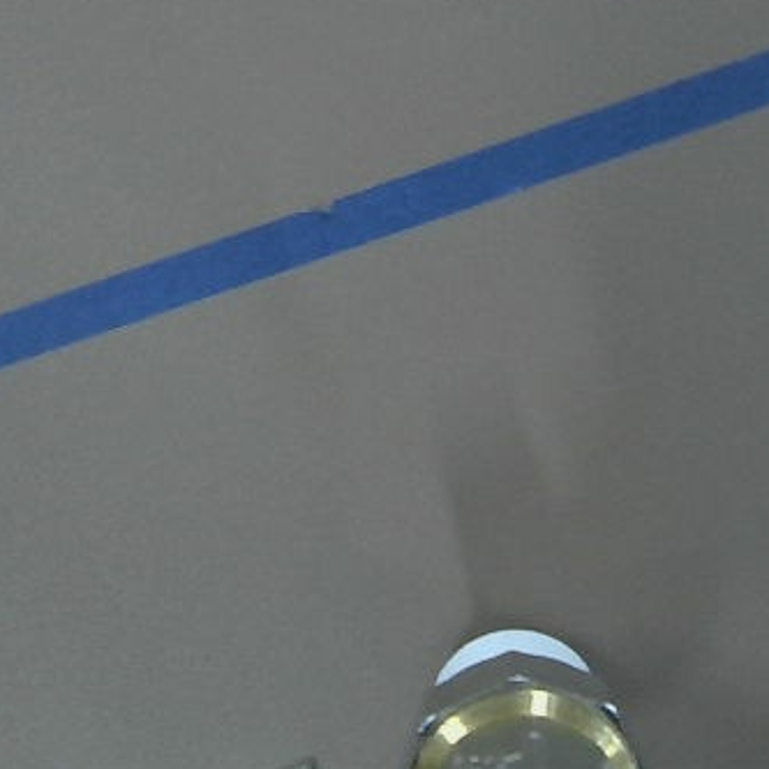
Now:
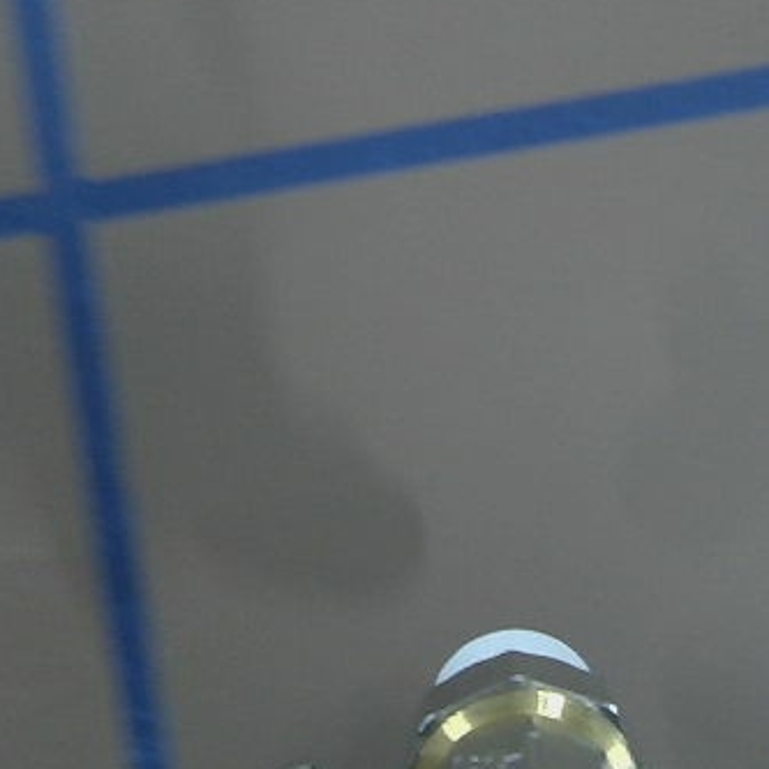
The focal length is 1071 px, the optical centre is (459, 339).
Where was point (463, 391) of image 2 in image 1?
out of view
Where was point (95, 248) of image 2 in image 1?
out of view
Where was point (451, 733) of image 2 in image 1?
moved
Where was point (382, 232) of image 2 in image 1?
out of view
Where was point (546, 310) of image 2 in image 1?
out of view
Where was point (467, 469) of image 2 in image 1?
out of view
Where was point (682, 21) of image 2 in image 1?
out of view
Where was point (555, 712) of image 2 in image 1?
moved
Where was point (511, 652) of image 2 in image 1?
moved
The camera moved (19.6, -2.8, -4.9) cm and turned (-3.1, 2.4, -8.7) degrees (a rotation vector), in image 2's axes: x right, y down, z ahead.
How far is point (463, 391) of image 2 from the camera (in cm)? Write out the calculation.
In image 1: out of view, so can't triangulate
Depth by eye ≈ 26.0 cm
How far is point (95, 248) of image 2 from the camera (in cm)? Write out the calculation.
In image 1: out of view, so can't triangulate
Depth by eye ≈ 25.7 cm
